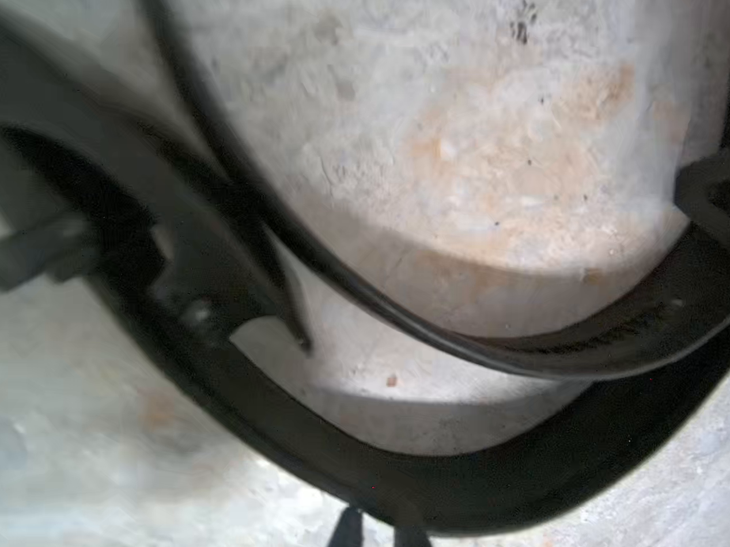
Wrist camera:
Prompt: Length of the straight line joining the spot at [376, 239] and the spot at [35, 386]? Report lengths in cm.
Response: About 8.7 centimeters

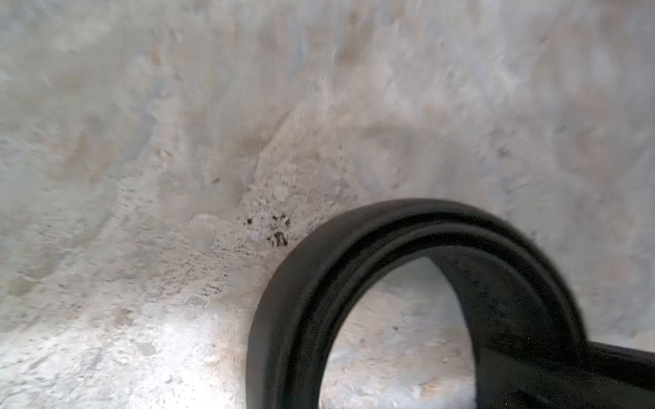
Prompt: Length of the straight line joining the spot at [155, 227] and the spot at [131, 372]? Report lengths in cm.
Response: About 4.8 centimeters

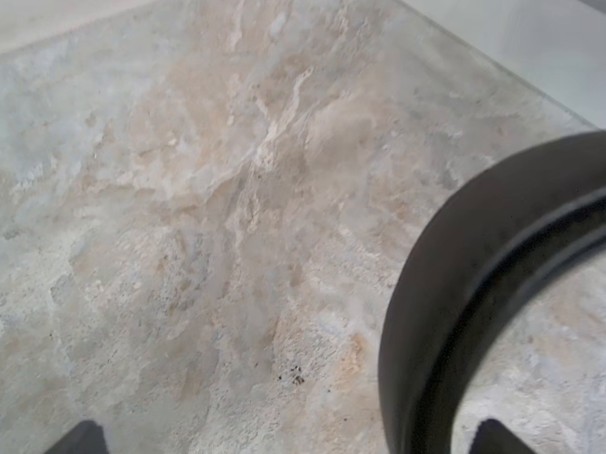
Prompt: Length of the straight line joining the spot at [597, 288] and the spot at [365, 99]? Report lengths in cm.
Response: About 21.9 centimeters

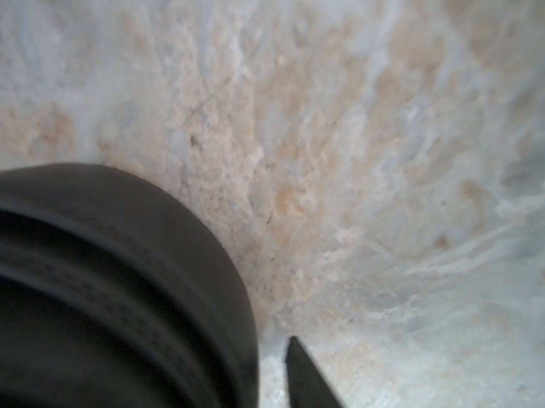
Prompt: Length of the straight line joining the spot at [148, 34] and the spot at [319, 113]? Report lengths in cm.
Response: About 5.7 centimeters

